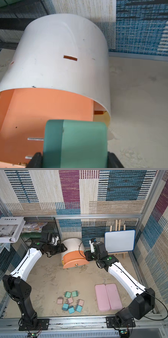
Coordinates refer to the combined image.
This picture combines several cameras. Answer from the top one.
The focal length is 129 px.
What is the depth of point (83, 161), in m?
0.079
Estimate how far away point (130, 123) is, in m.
0.364
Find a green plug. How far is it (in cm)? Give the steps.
Pixel: (80, 153)
Edge pixels: (42, 152), (107, 154)
Apparent size = √((107 - 42)² + (154 - 152)²) = 65 px
True size ≈ 4.0 cm
Distance = focal length × true size / apparent size = 129 × 4.0 / 65 = 7.9 cm
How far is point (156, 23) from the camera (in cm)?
38.3
